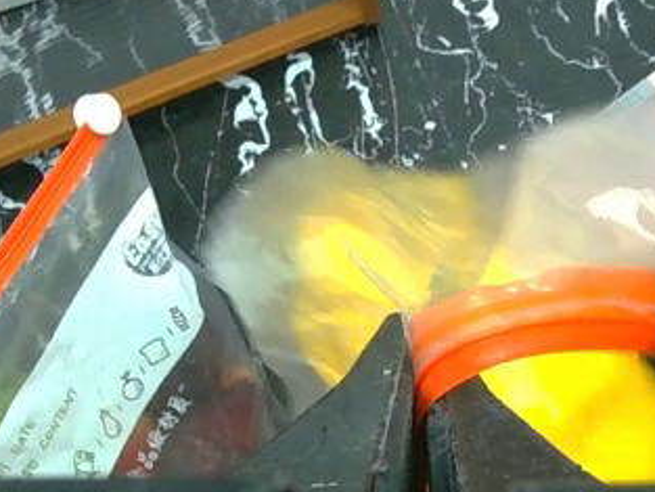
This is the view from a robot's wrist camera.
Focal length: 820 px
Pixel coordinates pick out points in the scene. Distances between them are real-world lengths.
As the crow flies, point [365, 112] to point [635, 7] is 197 millimeters.
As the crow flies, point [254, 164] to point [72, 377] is 241 millimeters.
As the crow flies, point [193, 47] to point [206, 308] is 272 millimeters.
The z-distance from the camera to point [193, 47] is 578 millimeters.
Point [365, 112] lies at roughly 538 millimeters from the camera.
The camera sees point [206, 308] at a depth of 365 millimeters.
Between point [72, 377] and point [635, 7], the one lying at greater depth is point [635, 7].
